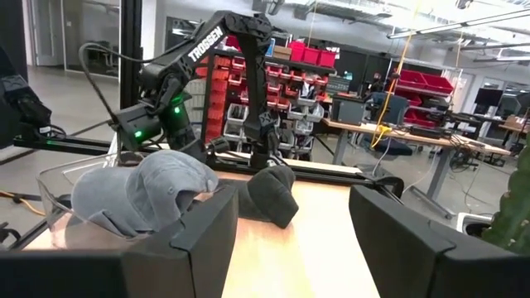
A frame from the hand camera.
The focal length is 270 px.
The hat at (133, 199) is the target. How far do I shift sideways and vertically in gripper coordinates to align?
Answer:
It's 18.5 centimetres left and 12.5 centimetres down in the gripper's frame.
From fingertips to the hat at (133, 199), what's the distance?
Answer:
30.2 centimetres, roughly.
